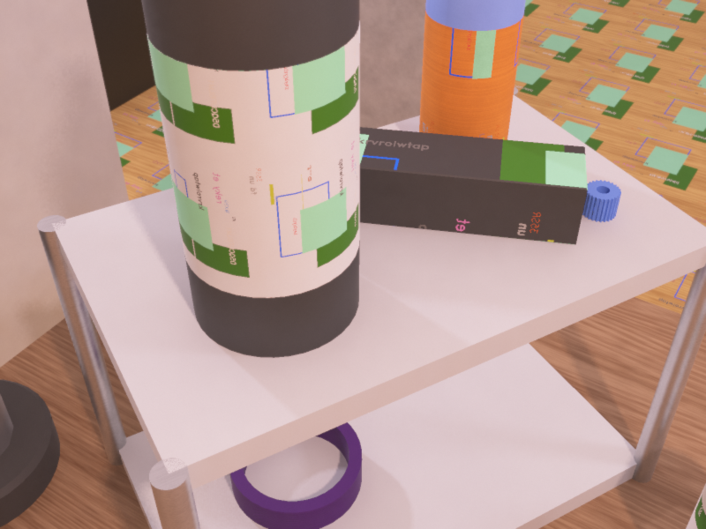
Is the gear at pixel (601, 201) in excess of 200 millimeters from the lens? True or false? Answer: True
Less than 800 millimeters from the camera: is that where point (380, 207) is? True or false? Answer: True
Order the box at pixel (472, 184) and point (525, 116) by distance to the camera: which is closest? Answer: The box at pixel (472, 184)
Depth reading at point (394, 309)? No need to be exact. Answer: 445 millimeters
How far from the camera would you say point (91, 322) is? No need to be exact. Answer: 553 millimeters
